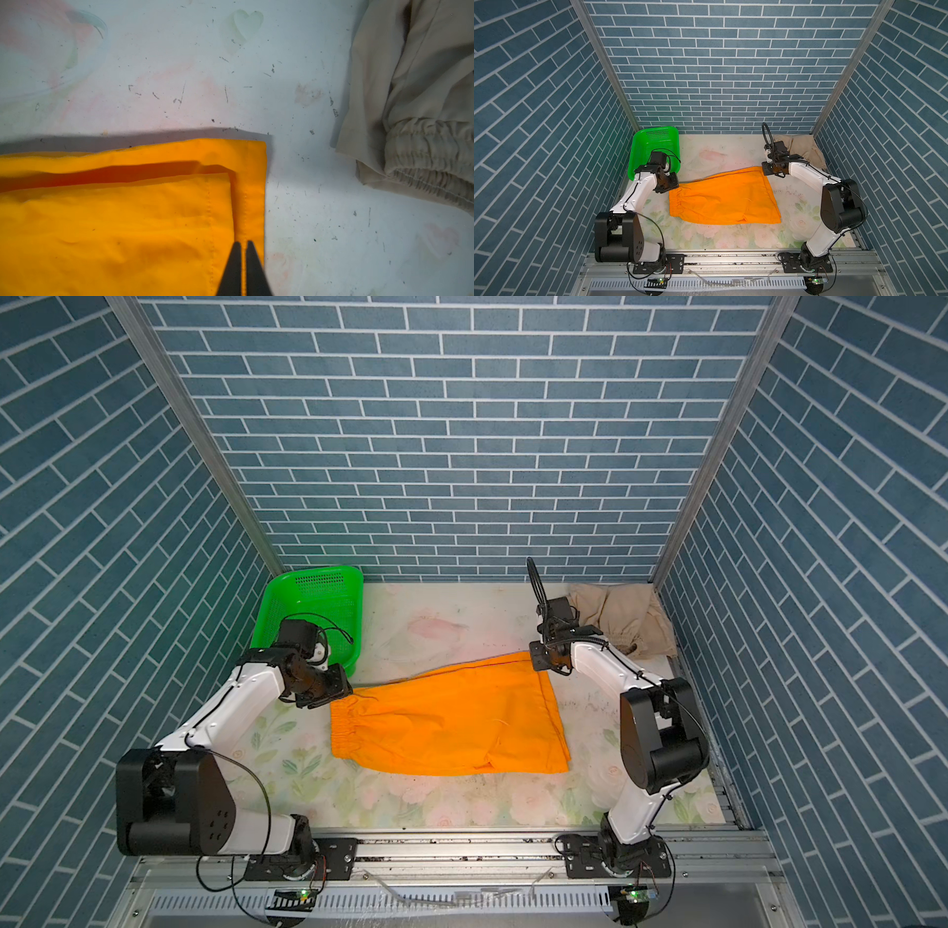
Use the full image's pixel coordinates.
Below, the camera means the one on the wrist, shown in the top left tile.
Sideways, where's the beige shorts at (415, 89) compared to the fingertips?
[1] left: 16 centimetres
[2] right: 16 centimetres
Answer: 2
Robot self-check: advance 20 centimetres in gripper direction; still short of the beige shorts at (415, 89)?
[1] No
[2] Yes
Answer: 1
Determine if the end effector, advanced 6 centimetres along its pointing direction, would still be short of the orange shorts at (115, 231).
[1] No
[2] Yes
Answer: 1
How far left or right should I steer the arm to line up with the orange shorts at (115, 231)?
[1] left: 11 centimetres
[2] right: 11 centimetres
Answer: 1
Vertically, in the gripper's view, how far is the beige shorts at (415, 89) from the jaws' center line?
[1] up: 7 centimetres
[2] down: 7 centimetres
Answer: 1
